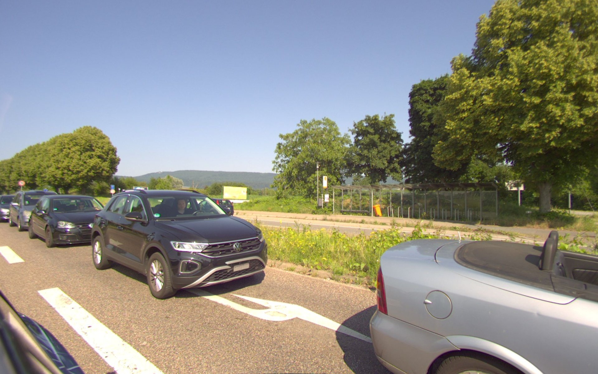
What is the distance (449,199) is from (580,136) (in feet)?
46.1

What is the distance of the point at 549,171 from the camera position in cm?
1826

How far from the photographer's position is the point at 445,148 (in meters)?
21.1

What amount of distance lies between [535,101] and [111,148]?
7762cm

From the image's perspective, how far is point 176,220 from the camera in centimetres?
508

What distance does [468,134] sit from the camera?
60.4 feet

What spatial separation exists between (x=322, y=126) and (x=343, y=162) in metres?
4.84

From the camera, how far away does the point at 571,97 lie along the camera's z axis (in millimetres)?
13877

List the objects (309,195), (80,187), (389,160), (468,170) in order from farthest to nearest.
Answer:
(80,187) → (309,195) → (389,160) → (468,170)

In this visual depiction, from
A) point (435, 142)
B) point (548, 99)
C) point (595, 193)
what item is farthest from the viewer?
point (595, 193)

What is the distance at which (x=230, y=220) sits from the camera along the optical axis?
5.35m

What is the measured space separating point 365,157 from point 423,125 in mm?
6761

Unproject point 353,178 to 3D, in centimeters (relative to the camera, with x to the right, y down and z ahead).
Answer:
(628, -74, 3299)

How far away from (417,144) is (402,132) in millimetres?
2848

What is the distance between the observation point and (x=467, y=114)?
19.7 metres

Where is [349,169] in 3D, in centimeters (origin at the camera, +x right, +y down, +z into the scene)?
(610, -182, 3427)

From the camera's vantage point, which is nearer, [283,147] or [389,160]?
[389,160]

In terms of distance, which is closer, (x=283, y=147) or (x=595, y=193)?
(x=283, y=147)

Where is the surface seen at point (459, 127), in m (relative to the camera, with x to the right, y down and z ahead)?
(10.11, -3.50, 19.06)

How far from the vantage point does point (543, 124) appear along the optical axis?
48.7ft

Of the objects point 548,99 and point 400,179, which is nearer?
point 548,99

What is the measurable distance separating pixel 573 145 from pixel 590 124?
133 centimetres

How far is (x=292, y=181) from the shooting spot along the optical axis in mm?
34390
